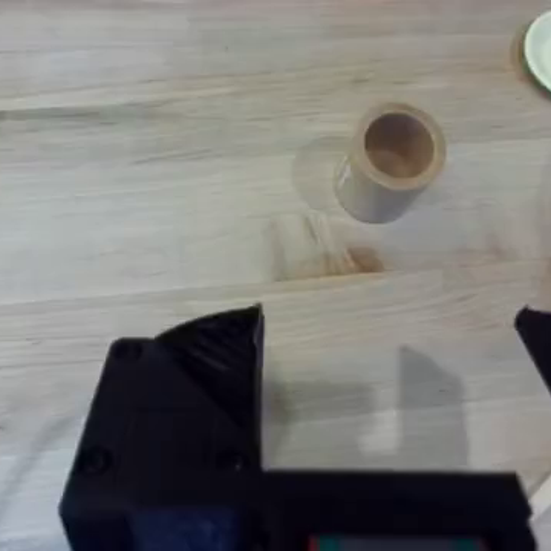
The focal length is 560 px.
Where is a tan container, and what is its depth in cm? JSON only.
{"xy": [412, 158], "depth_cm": 36.0}
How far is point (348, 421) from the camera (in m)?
0.35
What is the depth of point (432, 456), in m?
0.35
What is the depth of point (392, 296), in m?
0.37
